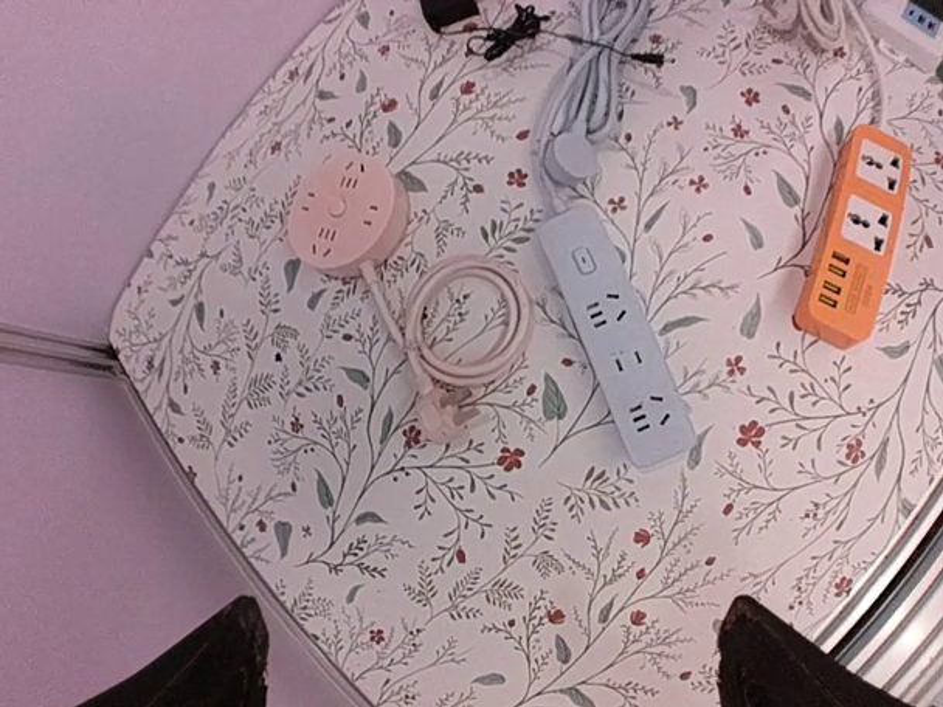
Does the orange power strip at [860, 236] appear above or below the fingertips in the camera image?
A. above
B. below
A

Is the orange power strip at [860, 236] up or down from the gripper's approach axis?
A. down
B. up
B

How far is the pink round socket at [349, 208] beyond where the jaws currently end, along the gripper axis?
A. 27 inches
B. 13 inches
B

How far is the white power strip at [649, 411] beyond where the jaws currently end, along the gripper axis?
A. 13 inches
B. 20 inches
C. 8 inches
C

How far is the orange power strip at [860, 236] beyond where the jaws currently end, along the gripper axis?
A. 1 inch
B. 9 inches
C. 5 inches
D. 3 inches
B

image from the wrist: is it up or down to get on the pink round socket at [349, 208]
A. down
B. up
B

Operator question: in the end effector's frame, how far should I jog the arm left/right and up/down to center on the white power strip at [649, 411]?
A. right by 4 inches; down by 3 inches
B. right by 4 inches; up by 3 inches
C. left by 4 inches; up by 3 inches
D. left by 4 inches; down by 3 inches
A

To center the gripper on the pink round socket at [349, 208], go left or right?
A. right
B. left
B

